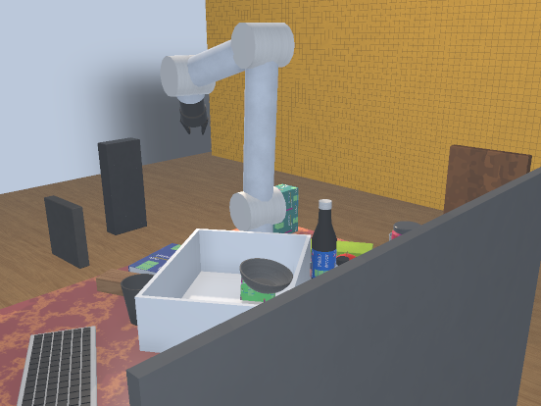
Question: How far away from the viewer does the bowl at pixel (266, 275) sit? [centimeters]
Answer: 127

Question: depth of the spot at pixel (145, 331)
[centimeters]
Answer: 108

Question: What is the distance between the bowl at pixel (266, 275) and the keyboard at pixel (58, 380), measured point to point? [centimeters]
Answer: 49

